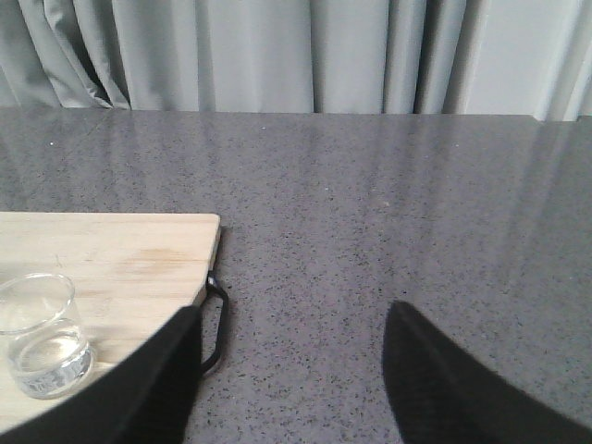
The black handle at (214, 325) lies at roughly thirty-five centimetres from the camera.
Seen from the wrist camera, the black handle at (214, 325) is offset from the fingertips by six centimetres left.
